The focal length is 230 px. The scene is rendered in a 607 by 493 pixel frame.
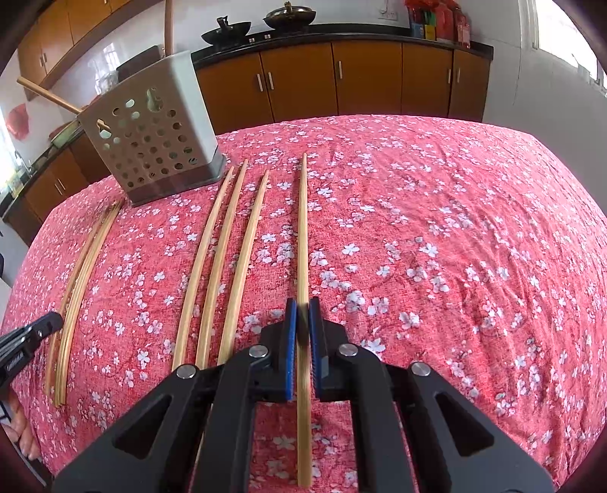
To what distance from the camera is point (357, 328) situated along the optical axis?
0.122 metres

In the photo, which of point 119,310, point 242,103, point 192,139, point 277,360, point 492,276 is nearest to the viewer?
point 277,360

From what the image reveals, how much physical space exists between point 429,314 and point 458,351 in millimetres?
29

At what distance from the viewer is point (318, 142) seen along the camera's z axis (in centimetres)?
26.1

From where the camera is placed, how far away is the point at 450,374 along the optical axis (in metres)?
0.093

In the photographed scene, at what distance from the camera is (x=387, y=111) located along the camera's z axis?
123.3 centimetres

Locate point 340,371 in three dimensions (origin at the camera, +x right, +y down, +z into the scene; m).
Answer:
(0.013, 0.043, 0.072)

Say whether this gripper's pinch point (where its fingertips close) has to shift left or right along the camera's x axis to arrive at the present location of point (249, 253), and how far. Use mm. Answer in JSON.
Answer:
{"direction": "left", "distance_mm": 39}

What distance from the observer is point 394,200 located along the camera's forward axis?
18.3cm

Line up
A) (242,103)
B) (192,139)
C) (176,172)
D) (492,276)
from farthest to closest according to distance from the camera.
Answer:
(242,103)
(176,172)
(192,139)
(492,276)

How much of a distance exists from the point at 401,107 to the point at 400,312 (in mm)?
1534

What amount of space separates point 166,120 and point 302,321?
21.0cm

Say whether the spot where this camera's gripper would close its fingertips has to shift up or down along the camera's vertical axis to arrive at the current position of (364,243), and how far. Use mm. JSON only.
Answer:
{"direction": "up", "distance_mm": 39}

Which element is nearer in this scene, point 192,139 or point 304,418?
point 304,418

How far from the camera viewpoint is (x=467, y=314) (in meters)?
0.114

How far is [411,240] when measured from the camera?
0.154m

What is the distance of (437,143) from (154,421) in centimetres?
34.8

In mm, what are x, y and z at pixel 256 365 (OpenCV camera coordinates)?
(-16, 41, 72)

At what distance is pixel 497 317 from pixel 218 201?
0.784ft

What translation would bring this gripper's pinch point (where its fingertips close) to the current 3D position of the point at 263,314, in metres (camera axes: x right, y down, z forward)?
(-0.025, 0.004, 0.005)

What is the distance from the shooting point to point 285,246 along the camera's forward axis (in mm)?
165

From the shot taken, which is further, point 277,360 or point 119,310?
point 119,310

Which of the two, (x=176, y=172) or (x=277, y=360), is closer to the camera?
(x=277, y=360)

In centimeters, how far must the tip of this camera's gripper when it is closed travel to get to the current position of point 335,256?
4.4

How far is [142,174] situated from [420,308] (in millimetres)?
290

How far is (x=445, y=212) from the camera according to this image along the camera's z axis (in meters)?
0.168

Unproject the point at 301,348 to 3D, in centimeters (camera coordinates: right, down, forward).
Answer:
(-0.1, 5.3, 11.4)
